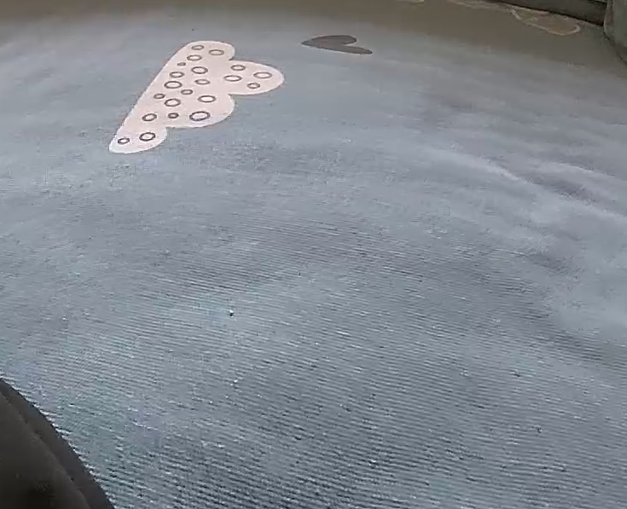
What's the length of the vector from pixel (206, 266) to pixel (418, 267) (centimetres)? 7.3 centimetres.
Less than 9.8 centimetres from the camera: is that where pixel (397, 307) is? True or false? False.
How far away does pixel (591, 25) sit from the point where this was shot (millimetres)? 493 millimetres.
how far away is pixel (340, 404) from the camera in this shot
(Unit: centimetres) 17.6 centimetres.
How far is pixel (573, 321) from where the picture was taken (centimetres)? 21.0 centimetres.
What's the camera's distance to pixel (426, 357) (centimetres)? 19.1 centimetres.
